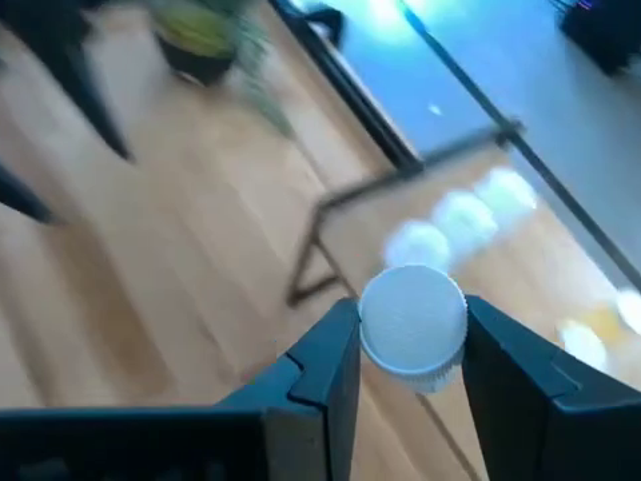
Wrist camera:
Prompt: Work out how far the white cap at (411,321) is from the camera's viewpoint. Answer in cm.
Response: Approximately 9.8 cm.

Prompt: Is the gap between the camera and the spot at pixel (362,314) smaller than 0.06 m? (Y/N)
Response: N.

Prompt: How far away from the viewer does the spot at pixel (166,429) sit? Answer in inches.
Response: Approximately 1.4 in.

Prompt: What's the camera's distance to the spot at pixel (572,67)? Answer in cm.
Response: Approximately 225.1 cm.

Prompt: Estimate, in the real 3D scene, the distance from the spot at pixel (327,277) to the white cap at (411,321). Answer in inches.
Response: Approximately 13.9 in.

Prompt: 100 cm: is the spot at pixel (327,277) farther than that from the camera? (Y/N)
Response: N.

